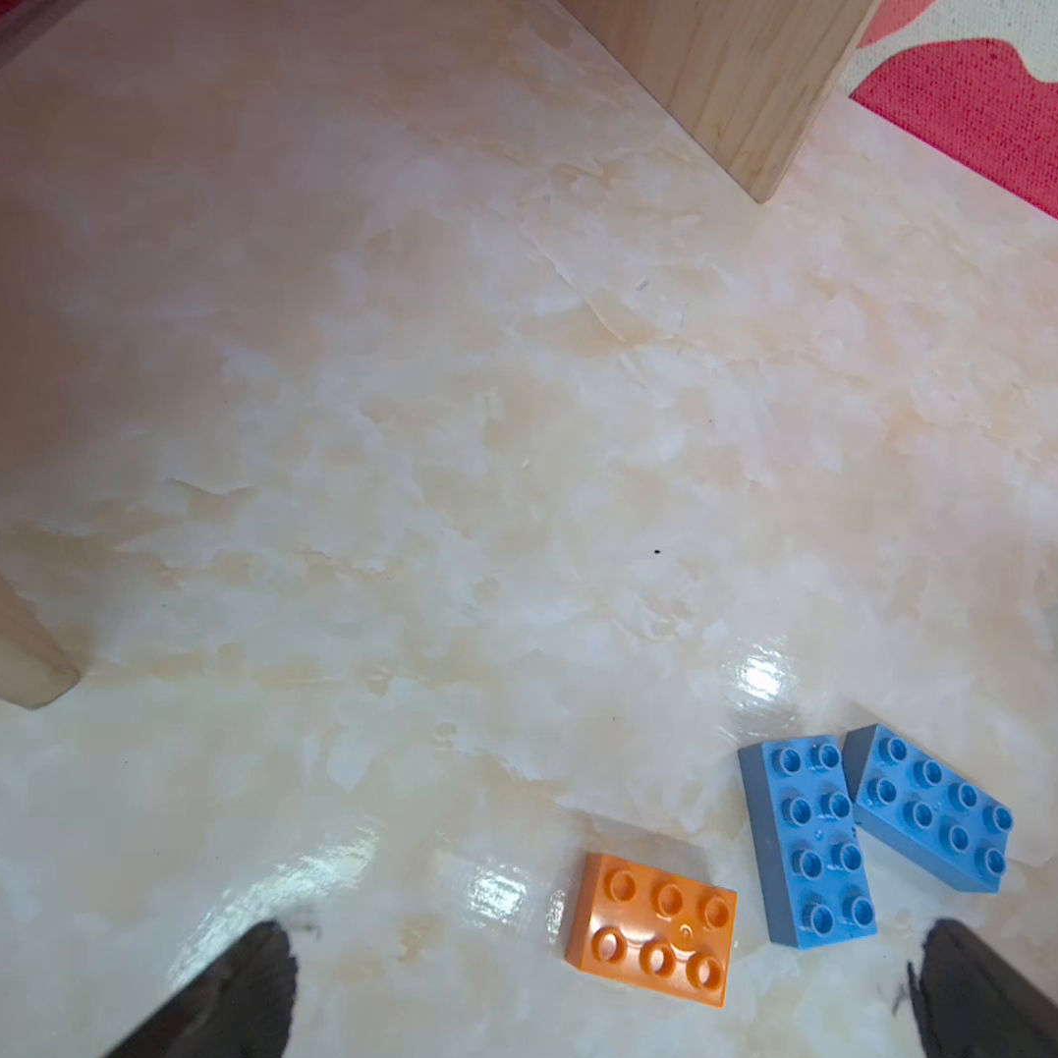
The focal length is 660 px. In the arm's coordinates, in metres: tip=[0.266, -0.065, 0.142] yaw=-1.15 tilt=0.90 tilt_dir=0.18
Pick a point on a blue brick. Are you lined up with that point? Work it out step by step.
Blue brick: pixel (808, 843)
Where the gripper would land if lowered straight down: (496, 906)
Gap right in the picture ≈ 0.105 m
Gap up in the picture ≈ 0.017 m
Picture right, in the arm's axes = (cos(yaw), sin(yaw)) = (cos(-1.15), sin(-1.15)) = (0.408, -0.913)
Picture up, in the arm's axes = (-sin(yaw), cos(yaw)) = (0.913, 0.408)
Move = gap right × picture right + gap up × picture up = 0.105 × (0.408, -0.913) + 0.017 × (0.913, 0.408) = (0.058, -0.089) m
Goal = tip + move = (0.266, -0.065) + (0.058, -0.089) = (0.324, -0.154) m
Distance to move = √(0.058² + (-0.089)²) = 0.106 m
Lined up (within 0.02 m)? 0.106 ≥ 0.02, so no
